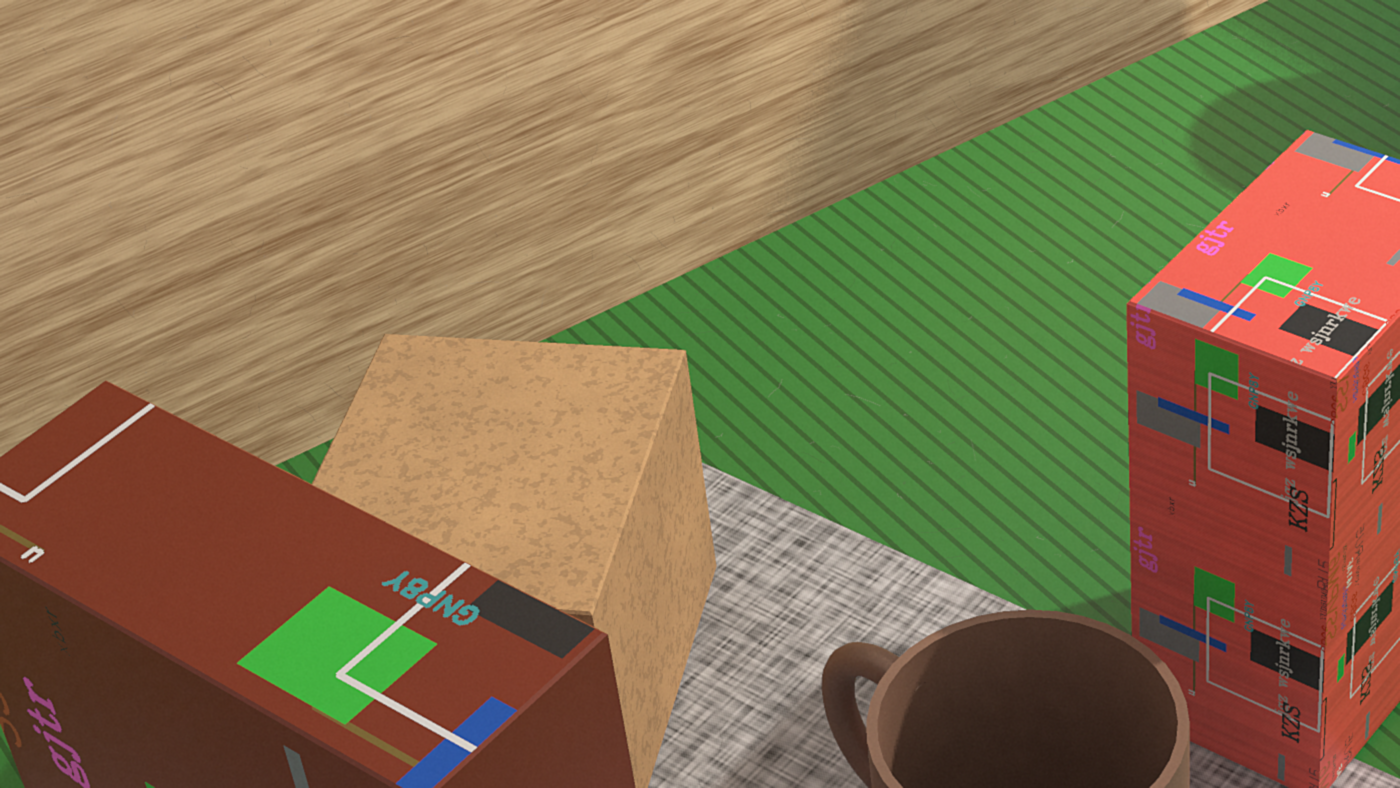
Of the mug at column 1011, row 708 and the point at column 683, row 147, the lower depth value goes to the mug at column 1011, row 708.
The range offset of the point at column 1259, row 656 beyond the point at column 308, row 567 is 17.9 cm.
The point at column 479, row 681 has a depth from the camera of 60.5 cm.
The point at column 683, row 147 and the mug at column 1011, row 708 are 59.0 cm apart.
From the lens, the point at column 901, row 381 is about 101.6 cm away.
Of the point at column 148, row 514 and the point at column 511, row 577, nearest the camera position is the point at column 148, row 514.
